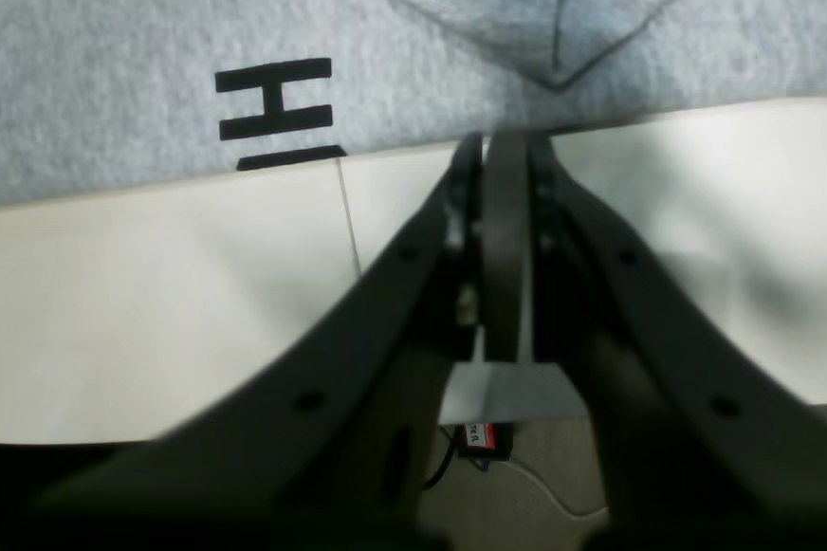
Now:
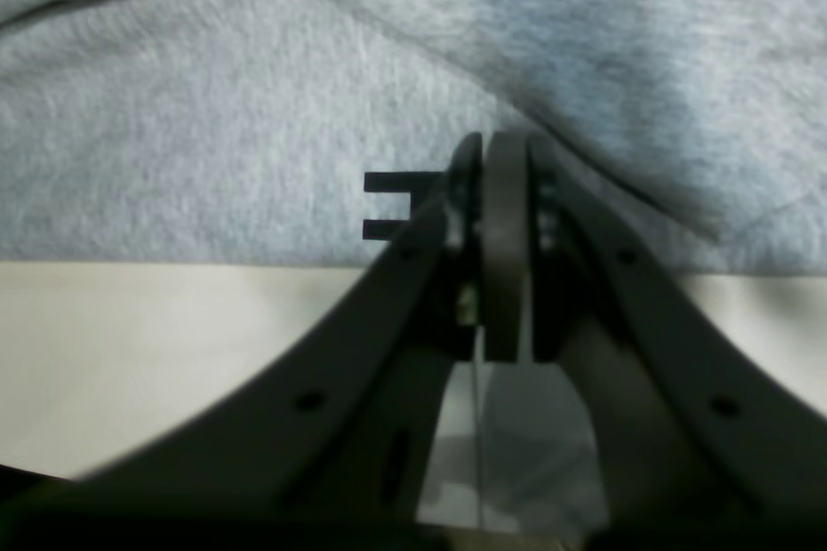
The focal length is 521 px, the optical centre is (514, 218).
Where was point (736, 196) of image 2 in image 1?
[566, 35]
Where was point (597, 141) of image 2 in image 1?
out of view
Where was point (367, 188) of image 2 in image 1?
[220, 86]
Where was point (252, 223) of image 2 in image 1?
[115, 140]
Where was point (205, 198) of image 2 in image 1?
[66, 122]
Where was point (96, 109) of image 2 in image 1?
out of view
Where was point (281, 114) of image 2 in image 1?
[126, 23]
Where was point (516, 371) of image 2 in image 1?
hidden
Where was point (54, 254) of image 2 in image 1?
out of view
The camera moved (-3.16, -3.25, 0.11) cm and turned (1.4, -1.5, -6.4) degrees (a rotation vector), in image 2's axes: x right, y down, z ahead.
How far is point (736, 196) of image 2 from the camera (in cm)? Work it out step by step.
Match in image 1: (566, 35)
Lens distortion: small
With the camera's turn undone = (566, 35) rotated by (-1.4, 1.5, 6.4) degrees = (599, 56)
Disparity in y = 56 - 196 = -140 px
Pixels from centre = 56 - 218 = -162 px
Depth = (focal length * move down - pixels from centre * move ahead) / disparity = (521 * (-3.25) - (-162) * 0.11) / (-140) = (-1693.25 - (-17.82)) / (-140) = -1675.43 / (-140) = 12.0 cm
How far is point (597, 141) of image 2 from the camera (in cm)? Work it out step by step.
Match in image 1: out of view, so can't triangulate
Estimated depth ≈ 12.2 cm
